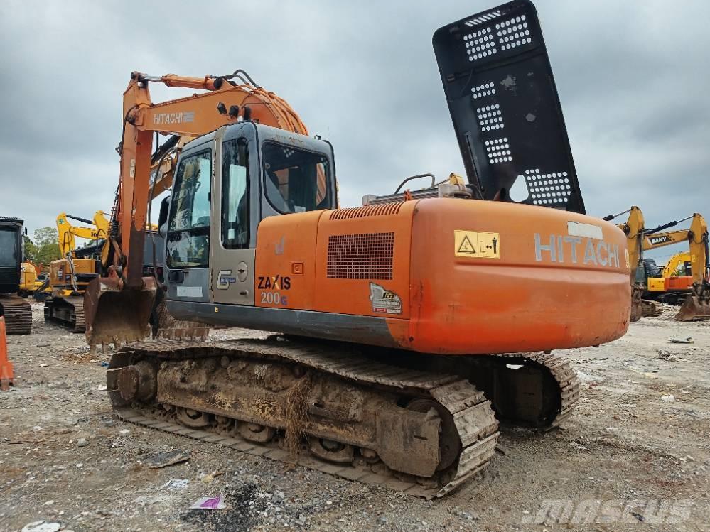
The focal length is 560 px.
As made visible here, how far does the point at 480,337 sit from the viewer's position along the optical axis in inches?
132

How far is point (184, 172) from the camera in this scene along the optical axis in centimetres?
518

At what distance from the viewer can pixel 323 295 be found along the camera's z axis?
3.89 metres

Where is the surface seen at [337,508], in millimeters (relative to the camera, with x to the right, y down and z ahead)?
(-109, 1486, 3405)

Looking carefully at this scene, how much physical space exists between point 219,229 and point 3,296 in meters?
10.9

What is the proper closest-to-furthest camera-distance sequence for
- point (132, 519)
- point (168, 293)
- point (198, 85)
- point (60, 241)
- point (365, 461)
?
point (132, 519)
point (365, 461)
point (168, 293)
point (198, 85)
point (60, 241)

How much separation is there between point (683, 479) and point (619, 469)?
1.33 ft

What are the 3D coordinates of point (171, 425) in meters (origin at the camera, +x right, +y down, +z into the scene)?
(-1.69, 1.47, 5.13)

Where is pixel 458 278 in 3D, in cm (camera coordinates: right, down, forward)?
(61, 7, 329)

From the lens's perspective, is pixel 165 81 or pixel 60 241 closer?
pixel 165 81

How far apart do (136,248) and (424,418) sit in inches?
268

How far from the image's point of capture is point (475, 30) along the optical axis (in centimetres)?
420

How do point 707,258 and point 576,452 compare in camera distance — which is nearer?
point 576,452

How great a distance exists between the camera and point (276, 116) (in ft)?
18.8

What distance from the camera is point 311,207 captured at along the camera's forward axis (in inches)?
193

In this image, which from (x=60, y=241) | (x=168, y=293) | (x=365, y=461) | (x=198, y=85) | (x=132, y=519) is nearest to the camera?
(x=132, y=519)

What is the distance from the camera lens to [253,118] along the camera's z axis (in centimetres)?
609

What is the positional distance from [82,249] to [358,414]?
62.7 ft

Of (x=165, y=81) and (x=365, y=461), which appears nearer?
(x=365, y=461)

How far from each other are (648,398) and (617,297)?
3220 mm

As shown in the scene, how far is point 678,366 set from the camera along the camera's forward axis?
8737mm

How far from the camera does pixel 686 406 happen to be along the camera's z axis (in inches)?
239

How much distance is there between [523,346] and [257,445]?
2305 mm
